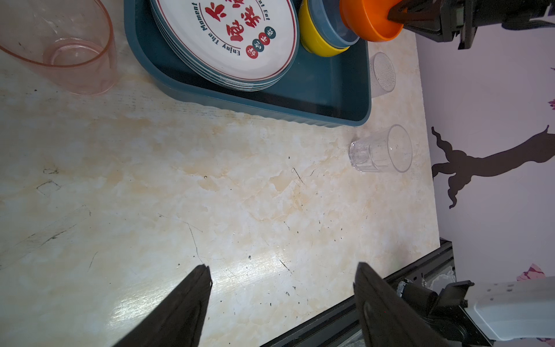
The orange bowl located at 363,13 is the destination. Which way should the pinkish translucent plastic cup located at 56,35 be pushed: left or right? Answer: right
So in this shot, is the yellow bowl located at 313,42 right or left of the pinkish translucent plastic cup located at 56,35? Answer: right
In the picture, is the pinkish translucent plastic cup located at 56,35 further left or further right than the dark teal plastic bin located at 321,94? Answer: left
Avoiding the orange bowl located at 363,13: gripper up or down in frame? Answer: down
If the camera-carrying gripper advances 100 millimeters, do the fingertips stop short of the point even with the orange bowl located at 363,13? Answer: yes
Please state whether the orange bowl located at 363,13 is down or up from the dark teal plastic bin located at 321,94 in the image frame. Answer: up
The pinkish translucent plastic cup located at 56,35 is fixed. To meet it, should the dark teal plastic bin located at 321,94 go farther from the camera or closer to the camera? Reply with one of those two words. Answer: closer
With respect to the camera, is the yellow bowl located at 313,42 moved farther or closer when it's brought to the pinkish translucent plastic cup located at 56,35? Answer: closer
